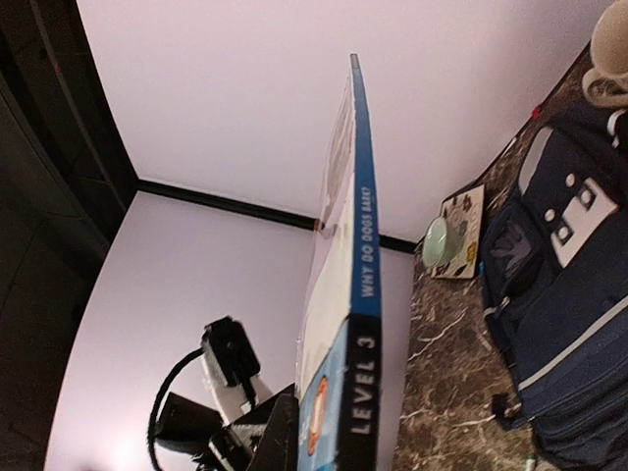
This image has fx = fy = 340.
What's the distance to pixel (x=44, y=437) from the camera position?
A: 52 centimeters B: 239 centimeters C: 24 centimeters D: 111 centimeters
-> B
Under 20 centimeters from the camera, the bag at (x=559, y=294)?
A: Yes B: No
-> B
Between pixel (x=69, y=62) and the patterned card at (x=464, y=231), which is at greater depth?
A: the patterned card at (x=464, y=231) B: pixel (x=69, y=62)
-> B
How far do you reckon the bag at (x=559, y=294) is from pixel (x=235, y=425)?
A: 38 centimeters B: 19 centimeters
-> A
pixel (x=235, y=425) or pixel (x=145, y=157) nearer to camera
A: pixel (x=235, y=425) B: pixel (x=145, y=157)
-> A
